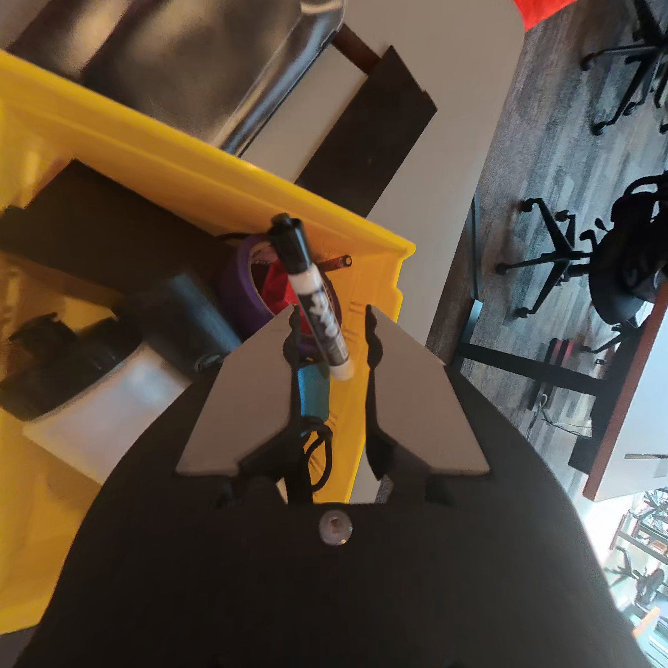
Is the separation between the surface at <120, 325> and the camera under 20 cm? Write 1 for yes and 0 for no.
1
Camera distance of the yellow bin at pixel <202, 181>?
14.8 cm
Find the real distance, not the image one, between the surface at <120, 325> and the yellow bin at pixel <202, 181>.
9.0 cm
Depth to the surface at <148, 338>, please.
14.6 cm
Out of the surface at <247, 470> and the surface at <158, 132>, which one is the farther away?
the surface at <158, 132>
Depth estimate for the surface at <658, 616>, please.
229.1 cm
